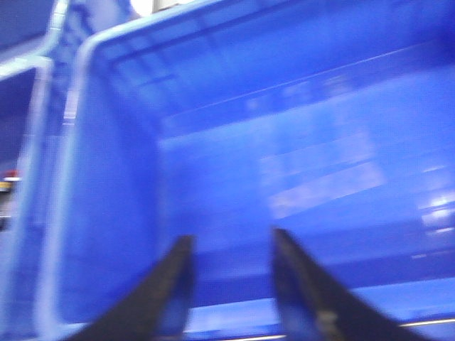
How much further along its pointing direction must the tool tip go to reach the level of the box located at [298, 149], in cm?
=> 32.7 centimetres
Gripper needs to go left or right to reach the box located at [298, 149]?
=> right
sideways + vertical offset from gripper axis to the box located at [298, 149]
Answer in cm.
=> right 8.8 centimetres, then down 7.0 centimetres
